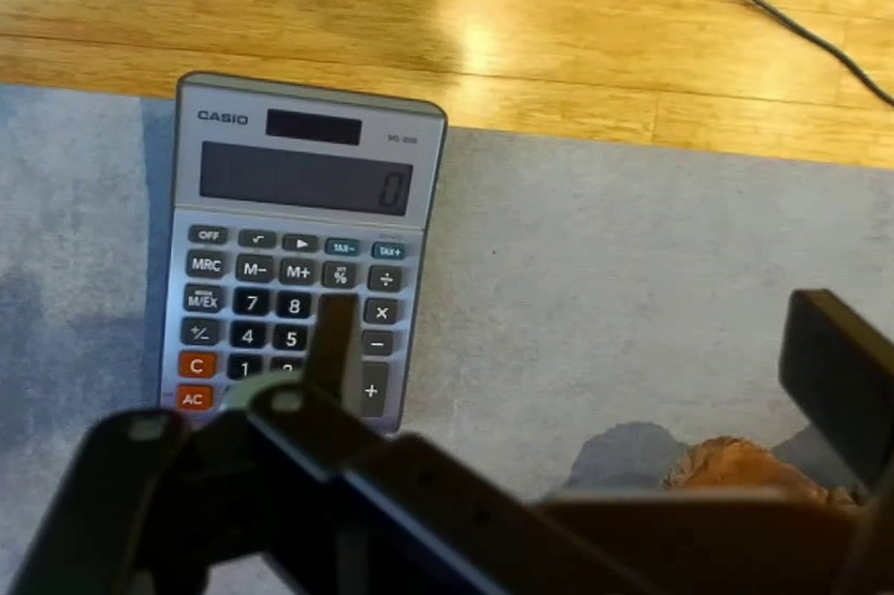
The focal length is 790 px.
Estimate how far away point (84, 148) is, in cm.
31.0
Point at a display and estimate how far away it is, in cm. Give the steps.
Location: (303, 177)
Edges: (201, 168), (409, 190)
Apparent span = √((409 − 201)² + (190 − 168)²) = 209 px
Physical span ≈ 8.2 cm
Distance from the camera = focal length × physical span ÷ apparent span = 790 × 8.2 ÷ 209 = 31.0 cm
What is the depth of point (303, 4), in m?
0.323
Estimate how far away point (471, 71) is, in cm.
34.1
